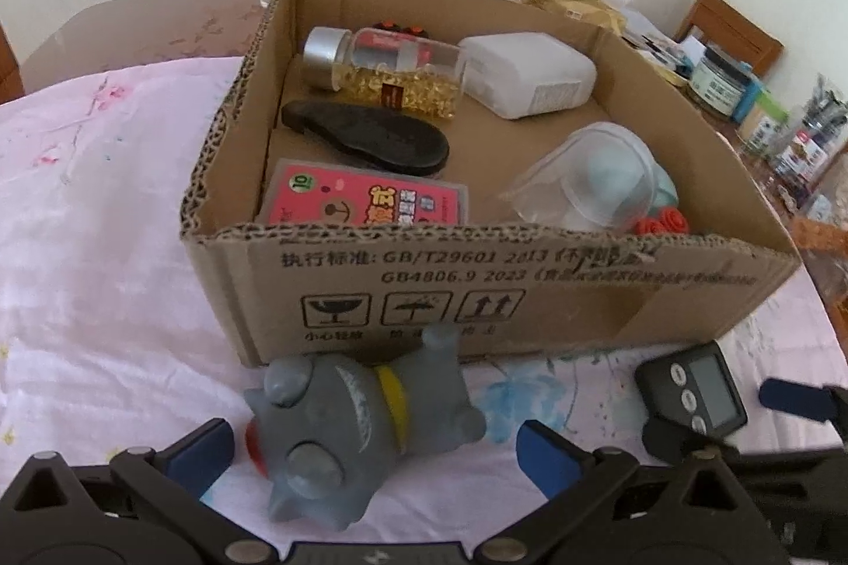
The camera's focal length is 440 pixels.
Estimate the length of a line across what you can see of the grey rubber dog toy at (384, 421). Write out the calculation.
Real span ~ 6.7 cm
Endpoints: (255, 461), (468, 396)
Span in the image = sqrt((468 - 255)**2 + (461 - 396)**2) = 223 px
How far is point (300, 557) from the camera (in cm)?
5.7
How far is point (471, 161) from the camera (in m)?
0.218
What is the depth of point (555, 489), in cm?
10.5
